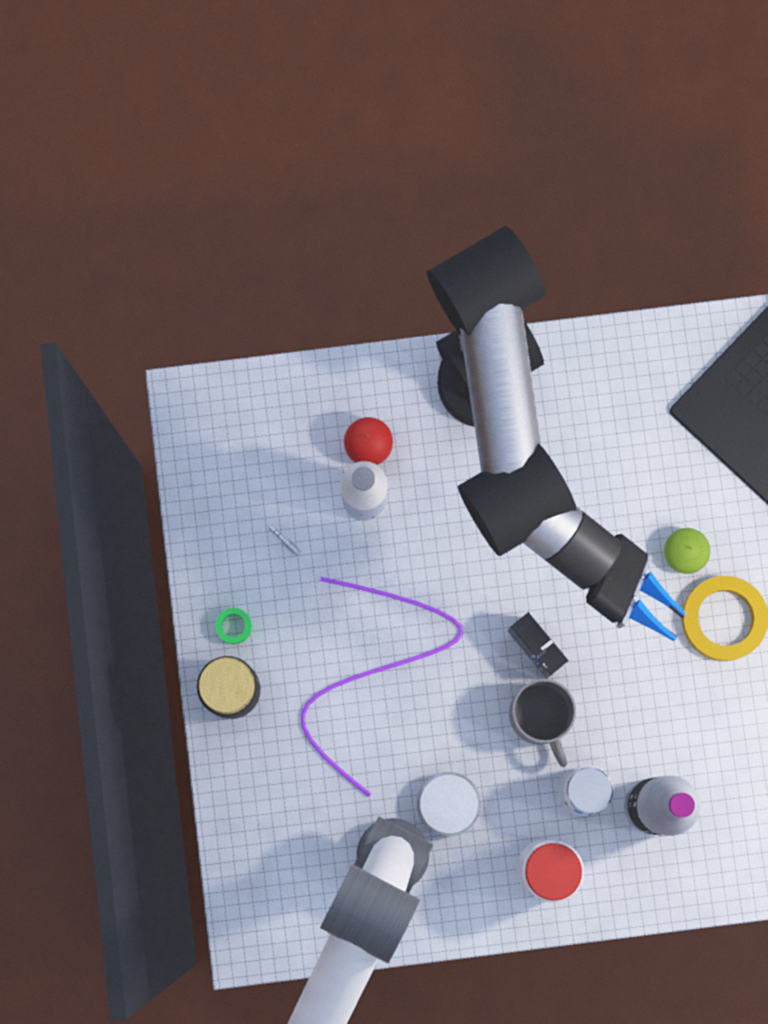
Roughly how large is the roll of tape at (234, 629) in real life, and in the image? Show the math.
Physical size ≈ 4.7 cm
Edge pixels: (234, 608), (234, 643)
Apparent size = 643 - 608 = 35 px
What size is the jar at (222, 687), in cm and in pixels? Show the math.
Physical size ≈ 8.4 cm
Edge pixels: (197, 687), (260, 687)
Apparent size = 260 - 197 = 63 px
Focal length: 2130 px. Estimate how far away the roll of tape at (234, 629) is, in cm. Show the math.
Depth = focal length * physical size / apparent size = 2130 * 4.7 / 35 = 286.0 cm
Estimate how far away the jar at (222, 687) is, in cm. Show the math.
Depth = focal length * physical size / apparent size = 2130 * 8.4 / 63 = 284.0 cm
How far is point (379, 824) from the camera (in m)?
2.762
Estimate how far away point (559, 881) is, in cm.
271.9
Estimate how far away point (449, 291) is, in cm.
247.2
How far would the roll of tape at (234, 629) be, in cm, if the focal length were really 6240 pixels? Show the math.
Depth = focal length * physical size / apparent size = 6240 * 4.7 / 35 = 837.9 cm
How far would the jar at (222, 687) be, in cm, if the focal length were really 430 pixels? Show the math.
Depth = focal length * physical size / apparent size = 430 * 8.4 / 63 = 57.3 cm
